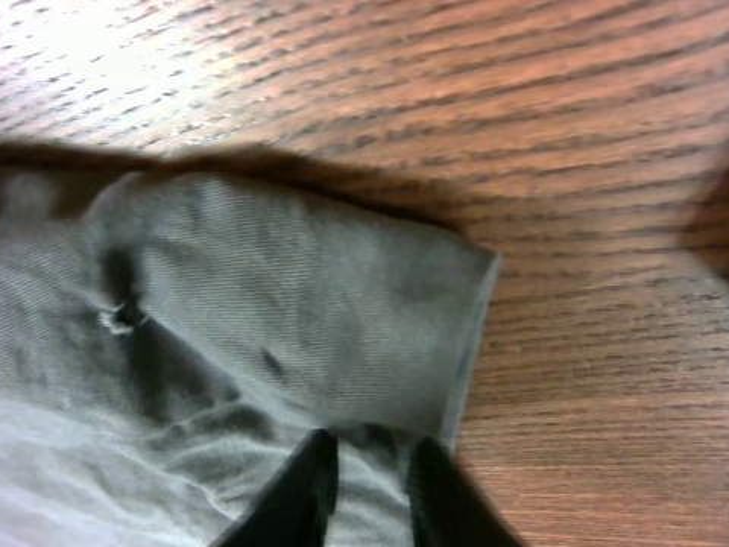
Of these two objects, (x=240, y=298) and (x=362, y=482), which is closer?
(x=240, y=298)

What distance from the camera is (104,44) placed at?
0.237ft

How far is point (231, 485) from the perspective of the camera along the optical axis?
121 mm

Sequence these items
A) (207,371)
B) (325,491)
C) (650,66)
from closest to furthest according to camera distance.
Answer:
(650,66) → (325,491) → (207,371)

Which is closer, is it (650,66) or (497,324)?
(650,66)

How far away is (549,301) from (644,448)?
0.124ft

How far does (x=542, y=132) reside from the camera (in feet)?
0.21

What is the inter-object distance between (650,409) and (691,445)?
0.01 m

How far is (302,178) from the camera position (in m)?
0.08

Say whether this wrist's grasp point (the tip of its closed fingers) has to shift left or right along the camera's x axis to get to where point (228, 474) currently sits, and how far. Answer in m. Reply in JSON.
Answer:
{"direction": "left", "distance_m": 0.034}

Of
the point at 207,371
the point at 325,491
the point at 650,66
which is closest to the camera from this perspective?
the point at 650,66

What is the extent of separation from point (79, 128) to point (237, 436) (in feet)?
0.23

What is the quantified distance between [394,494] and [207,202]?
0.07m

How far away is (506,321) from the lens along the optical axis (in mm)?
82

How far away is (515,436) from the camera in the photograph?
0.10 m

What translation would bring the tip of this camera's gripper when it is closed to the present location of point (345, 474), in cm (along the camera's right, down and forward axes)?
(-0.5, 1.0, 1.3)

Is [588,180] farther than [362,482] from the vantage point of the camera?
No

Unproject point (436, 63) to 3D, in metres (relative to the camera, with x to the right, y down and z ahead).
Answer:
(0.009, -0.027, 0.063)

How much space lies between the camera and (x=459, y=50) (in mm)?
62

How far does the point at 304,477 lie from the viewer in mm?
71

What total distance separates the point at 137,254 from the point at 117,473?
3.12 inches

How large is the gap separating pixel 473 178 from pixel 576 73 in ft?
0.06

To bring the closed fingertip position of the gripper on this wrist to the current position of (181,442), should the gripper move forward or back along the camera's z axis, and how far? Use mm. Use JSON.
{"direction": "forward", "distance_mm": 21}

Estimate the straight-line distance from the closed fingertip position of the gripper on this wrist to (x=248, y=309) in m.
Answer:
0.04

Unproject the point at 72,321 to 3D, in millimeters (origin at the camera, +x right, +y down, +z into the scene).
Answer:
(-59, 10, 99)

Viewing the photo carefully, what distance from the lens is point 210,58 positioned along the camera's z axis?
7.0 cm

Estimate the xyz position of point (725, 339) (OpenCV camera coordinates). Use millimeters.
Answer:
(55, 10, 74)
